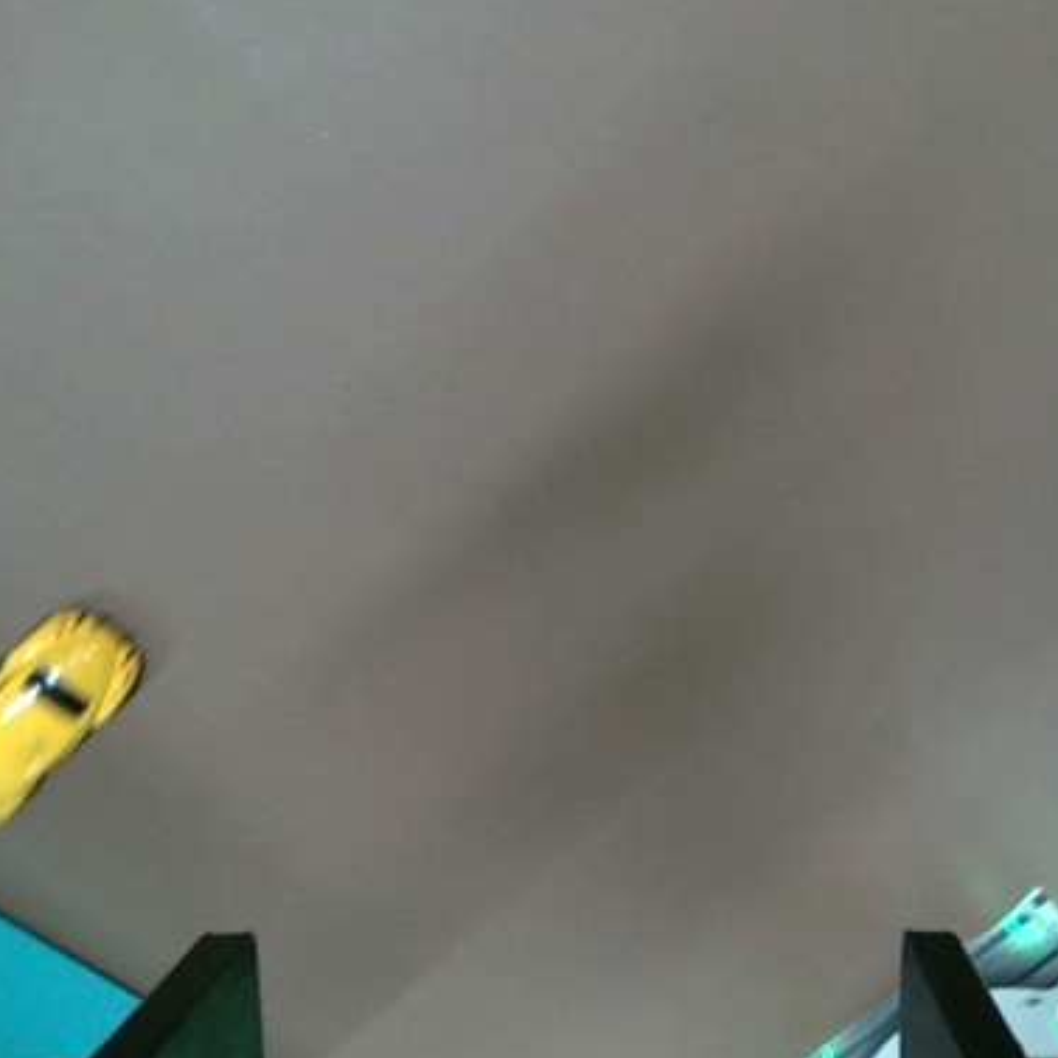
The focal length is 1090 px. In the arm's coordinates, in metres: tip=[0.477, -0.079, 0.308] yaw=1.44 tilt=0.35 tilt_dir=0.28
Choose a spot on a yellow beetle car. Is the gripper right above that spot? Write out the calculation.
Yellow beetle car: pixel (65, 680)
Spot straight below the gripper: (512, 391)
Offset right in the picture ≈ -0.191 m
Offset up in the picture ≈ -0.104 m
Picture right, in the arm's axes = (cos(yaw), sin(yaw)) = (cos(1.44), sin(1.44)) = (0.130, 0.991)
Picture up, in the arm's axes = (-sin(yaw), cos(yaw)) = (-0.991, 0.130)
Move = offset right × picture right + offset up × picture up = -0.191 × (0.130, 0.991) + (-0.104) × (-0.991, 0.130) = (0.078, -0.203) m
Goal = tip + move = (0.477, -0.079) + (0.078, -0.203) = (0.555, -0.282) m
Length of the move = √(0.078² + (-0.203)²) = 0.217 m
Lined up (within 0.02 m)? 0.217 ≥ 0.02, so no
